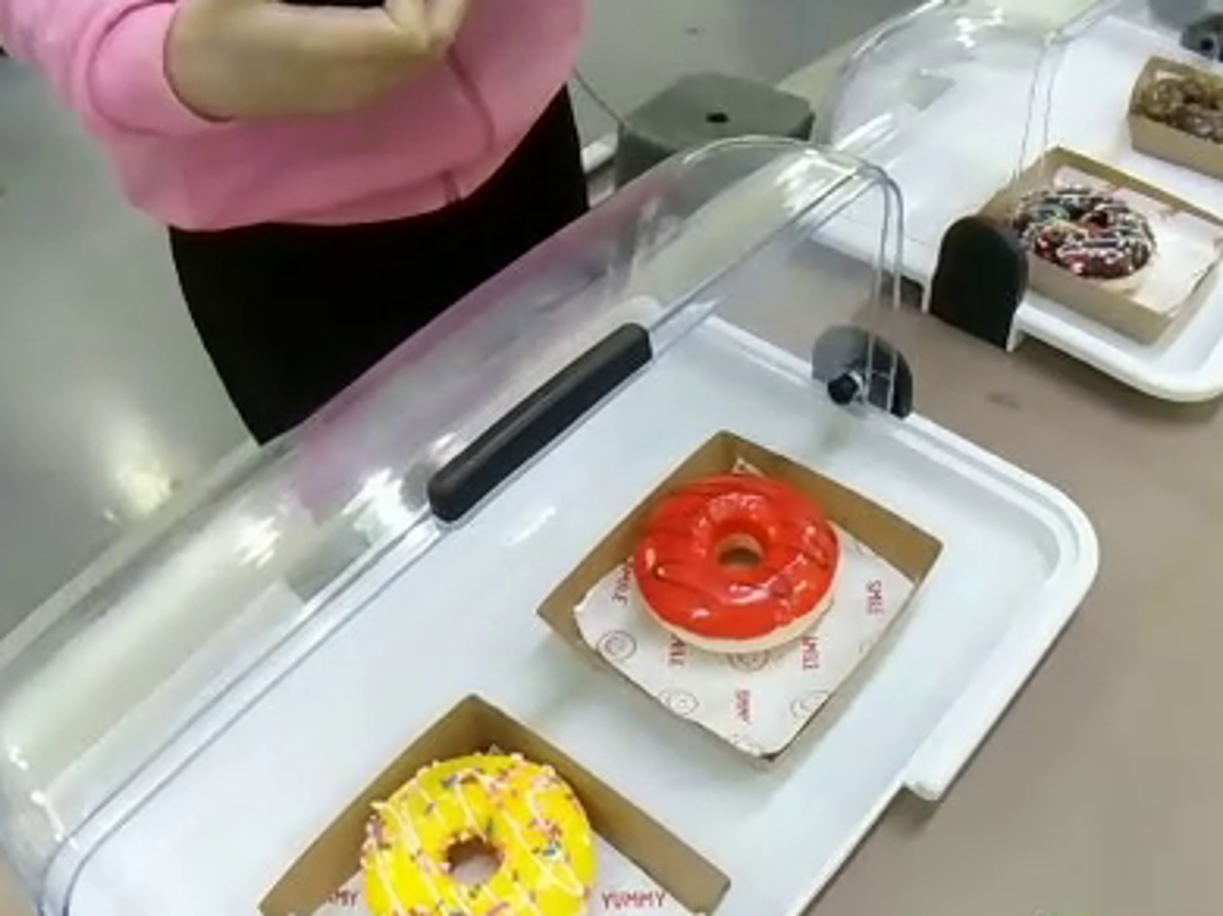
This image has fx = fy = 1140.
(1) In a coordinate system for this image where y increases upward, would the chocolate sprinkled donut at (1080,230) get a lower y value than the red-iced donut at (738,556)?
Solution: No
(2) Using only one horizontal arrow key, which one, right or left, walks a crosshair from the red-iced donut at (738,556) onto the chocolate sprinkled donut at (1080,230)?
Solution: Right
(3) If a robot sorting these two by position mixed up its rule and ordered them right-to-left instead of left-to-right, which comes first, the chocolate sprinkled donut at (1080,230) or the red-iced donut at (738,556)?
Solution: The chocolate sprinkled donut
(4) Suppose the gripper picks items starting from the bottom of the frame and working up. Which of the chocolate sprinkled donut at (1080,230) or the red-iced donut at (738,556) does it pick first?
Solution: The red-iced donut
